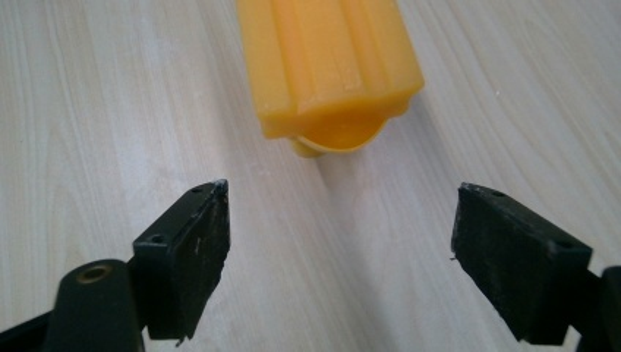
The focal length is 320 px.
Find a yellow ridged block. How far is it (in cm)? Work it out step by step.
Position in the image: (334, 75)
Opposite edges: (251, 83), (415, 55)
Size in pixels = sqrt((415 - 251)**2 + (83 - 55)**2) = 166 px
Actual size ~ 7.1 cm
Depth = focal length * actual size / size in pixels = 320 * 7.1 / 166 = 13.7 cm
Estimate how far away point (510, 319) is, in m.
0.07
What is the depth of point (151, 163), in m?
0.21
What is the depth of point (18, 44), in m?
0.23
